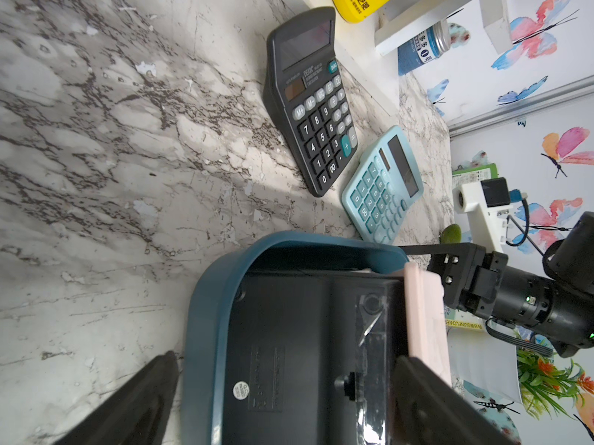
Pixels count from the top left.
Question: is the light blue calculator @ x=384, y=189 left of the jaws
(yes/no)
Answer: No

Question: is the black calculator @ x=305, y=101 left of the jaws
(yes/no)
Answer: No

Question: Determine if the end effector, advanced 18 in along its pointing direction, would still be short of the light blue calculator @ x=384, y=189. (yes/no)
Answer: No

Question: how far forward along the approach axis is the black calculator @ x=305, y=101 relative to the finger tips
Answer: Approx. 198 mm

